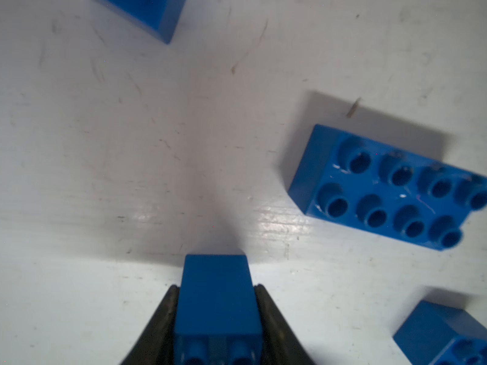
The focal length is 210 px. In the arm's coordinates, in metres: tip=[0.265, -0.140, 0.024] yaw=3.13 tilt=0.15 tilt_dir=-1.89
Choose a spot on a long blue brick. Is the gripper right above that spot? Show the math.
Long blue brick: pixel (392, 186)
Going straight down, the gripper lands at: (215, 294)
Offset right in the image ~ 0.060 m
Offset up in the image ~ 0.053 m
Image right, in the arm's axes = (cos(yaw), sin(yaw)) = (cos(3.13), sin(3.13)) = (-1.000, 0.012)
Image up, in the arm's axes = (-sin(yaw), cos(yaw)) = (-0.012, -1.000)
Move = offset right * image right + offset up * image up = 0.060 * (-1.000, 0.012) + 0.053 * (-0.012, -1.000) = (-0.061, -0.052) m
Target = tip + move = (0.265, -0.140) + (-0.061, -0.052) = (0.204, -0.192) m
Length of the move = sqrt((-0.061)**2 + (-0.052)**2) = 0.080 m
Lined up (within 0.02 m)? 0.080 >= 0.02, so no
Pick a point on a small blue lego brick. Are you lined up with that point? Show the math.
Small blue lego brick: pixel (216, 300)
Going straight down, the gripper lands at: (215, 294)
Offset right in the image ~ 0.000 m
Offset up in the image ~ 0.009 m (as if seen from straight overhead; perspective puts the point's pixel below the landing spot)
Image right, in the arm's axes = (cos(yaw), sin(yaw)) = (cos(3.13), sin(3.13)) = (-1.000, 0.012)
Image up, in the arm's axes = (-sin(yaw), cos(yaw)) = (-0.012, -1.000)
Move = offset right * image right + offset up * image up = 0.000 * (-1.000, 0.012) + 0.009 * (-0.012, -1.000) = (0.000, -0.009) m
Target = tip + move = (0.265, -0.140) + (0.000, -0.009) = (0.265, -0.149) m
Length of the move = sqrt(0.000**2 + (-0.009)**2) = 0.009 m
Lined up (within 0.02 m)? 0.009 < 0.02, so yes
